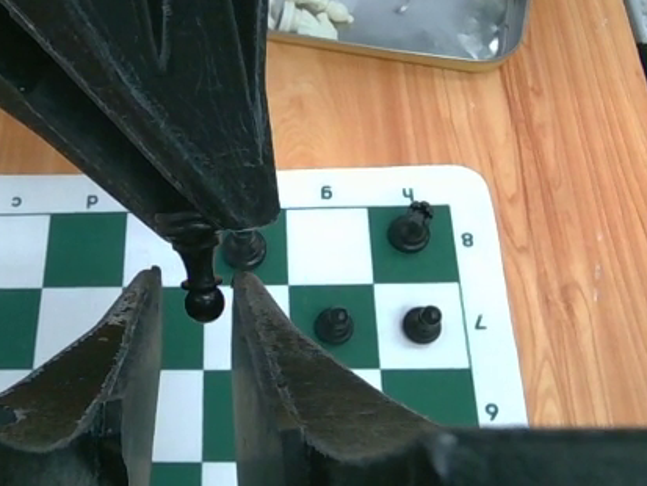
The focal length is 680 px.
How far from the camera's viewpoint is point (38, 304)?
0.290m

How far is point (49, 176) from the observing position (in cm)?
31.2

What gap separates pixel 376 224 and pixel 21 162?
175 millimetres

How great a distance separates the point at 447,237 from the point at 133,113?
223 millimetres

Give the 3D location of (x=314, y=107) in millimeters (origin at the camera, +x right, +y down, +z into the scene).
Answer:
(-6, -67, 339)

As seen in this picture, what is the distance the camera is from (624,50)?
14.36 inches

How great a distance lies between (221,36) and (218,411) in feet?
0.625

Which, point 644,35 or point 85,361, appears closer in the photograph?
point 85,361

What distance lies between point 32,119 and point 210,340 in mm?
179

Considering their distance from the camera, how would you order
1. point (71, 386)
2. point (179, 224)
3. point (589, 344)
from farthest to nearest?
point (589, 344), point (179, 224), point (71, 386)

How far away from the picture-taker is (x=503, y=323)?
306mm

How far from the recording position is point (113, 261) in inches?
11.82

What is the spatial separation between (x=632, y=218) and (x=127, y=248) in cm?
22.8

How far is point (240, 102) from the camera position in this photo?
12.9cm

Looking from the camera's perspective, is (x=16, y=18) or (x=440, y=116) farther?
(x=440, y=116)

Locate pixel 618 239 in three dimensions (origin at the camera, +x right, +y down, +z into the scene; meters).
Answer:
(0.128, -0.002, 0.327)

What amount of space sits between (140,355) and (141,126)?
1.61 inches

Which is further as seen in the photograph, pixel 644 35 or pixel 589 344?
pixel 644 35

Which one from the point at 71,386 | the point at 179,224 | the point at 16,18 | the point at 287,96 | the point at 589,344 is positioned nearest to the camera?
the point at 71,386

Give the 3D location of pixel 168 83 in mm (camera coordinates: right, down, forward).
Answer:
(-28, -28, 117)

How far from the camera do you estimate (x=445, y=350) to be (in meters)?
0.300

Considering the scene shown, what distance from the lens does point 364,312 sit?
30.3 centimetres

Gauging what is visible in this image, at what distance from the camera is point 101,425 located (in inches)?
2.77
